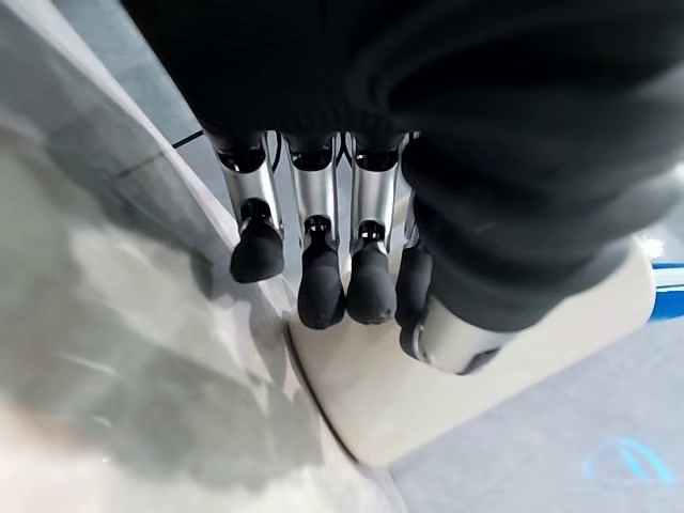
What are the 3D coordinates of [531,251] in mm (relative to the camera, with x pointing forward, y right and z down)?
(60, 34, -5)

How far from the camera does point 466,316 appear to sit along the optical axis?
3.28 inches

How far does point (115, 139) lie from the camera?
99 mm

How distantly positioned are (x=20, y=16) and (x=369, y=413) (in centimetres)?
18.1

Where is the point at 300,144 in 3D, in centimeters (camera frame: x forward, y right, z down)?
(12.2, -1.7, -4.9)

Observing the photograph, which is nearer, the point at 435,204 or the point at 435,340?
the point at 435,204

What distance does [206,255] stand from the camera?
12.9cm

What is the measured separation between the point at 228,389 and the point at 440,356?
6.3cm

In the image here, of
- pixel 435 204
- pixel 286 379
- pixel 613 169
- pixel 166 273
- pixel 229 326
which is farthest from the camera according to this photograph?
pixel 286 379

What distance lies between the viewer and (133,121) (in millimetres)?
120

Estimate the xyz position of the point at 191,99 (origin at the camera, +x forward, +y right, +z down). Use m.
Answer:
(0.075, -0.034, -0.040)

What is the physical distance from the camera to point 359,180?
5.11 inches

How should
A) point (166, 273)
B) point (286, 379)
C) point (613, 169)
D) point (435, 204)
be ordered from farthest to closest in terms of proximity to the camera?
point (286, 379) → point (166, 273) → point (435, 204) → point (613, 169)

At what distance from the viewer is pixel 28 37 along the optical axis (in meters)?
0.082

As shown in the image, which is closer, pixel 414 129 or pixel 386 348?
pixel 414 129

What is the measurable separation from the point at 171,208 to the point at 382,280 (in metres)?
0.079

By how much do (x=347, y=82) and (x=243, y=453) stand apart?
8.6cm

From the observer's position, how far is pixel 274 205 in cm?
13.6

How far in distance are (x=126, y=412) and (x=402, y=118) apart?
68 millimetres

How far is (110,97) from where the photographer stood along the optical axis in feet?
0.358

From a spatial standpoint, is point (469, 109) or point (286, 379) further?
point (286, 379)

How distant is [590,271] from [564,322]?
0.110 m

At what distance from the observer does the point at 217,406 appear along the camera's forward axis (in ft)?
0.270
